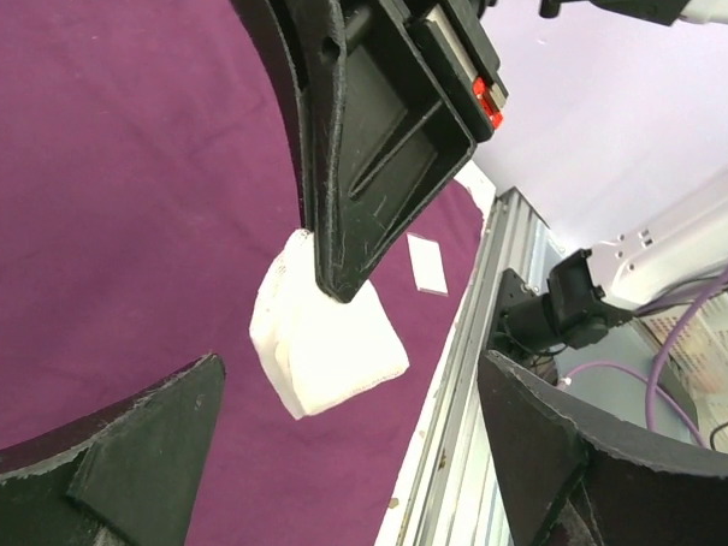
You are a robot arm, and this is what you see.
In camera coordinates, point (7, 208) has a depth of 28.6 centimetres.
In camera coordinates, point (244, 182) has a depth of 41.4 centimetres.
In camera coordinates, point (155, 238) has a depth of 33.9 centimetres.
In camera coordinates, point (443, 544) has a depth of 39.2 centimetres.
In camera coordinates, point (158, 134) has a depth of 37.7 centimetres.
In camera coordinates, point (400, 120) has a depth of 17.6 centimetres.
